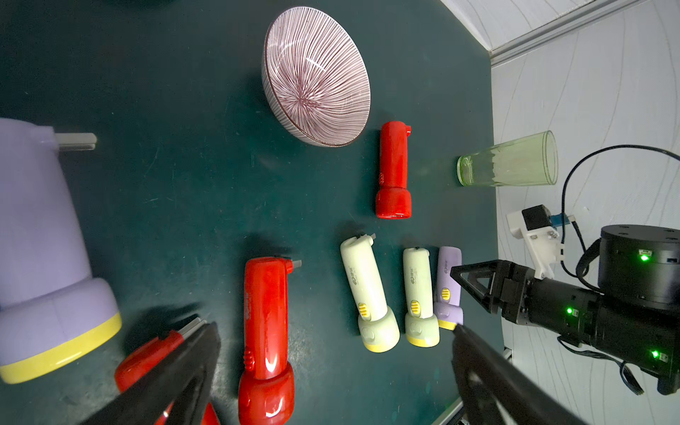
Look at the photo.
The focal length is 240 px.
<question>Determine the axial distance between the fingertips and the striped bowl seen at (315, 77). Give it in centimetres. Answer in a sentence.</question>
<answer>Along where the gripper points, the separation between its tips and the striped bowl seen at (315, 77) is 21.5 centimetres.</answer>
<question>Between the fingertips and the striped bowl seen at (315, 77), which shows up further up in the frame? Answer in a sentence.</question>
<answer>The striped bowl seen at (315, 77) is further up in the frame.</answer>
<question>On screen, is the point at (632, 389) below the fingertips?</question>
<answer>Yes.</answer>
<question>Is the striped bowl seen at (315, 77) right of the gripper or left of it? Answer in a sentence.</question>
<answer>In the photo, the striped bowl seen at (315, 77) is found to the left of the gripper.</answer>
